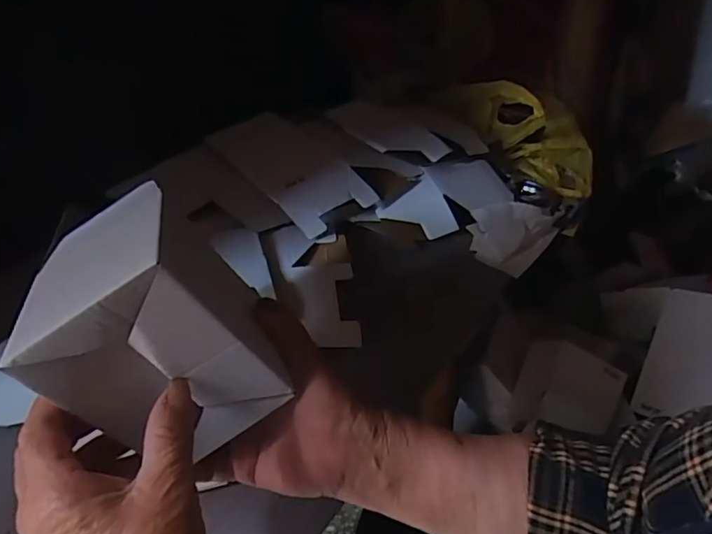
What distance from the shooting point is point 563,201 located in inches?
29.04

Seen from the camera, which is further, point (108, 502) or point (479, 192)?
point (479, 192)

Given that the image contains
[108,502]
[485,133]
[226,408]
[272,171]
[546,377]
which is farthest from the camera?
[485,133]

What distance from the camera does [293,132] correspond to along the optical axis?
71.7cm

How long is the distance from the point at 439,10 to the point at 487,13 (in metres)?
0.105

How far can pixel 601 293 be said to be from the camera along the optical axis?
0.900 m

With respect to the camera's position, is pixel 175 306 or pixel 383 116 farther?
pixel 383 116

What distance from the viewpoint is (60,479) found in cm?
22.8

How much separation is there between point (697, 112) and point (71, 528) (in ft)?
4.601

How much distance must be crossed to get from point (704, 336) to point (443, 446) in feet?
1.878

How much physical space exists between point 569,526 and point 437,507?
7.6 centimetres

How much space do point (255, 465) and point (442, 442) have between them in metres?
0.117

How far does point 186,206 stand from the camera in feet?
2.001

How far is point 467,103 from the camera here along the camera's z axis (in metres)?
0.791

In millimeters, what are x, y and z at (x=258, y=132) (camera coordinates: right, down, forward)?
(-132, -185, 714)

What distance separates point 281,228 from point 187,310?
0.370 metres

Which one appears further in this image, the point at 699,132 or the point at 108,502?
the point at 699,132

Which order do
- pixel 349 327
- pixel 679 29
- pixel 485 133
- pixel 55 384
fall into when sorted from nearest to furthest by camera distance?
pixel 55 384 → pixel 349 327 → pixel 485 133 → pixel 679 29

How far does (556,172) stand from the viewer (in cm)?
77.6

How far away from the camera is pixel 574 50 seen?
3.690 feet

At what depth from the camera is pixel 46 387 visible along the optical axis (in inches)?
9.99

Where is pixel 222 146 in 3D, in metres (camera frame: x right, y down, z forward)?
(-0.179, -0.163, 0.704)

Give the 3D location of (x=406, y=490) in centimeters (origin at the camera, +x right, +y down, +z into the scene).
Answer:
(3.0, 13.2, 30.3)
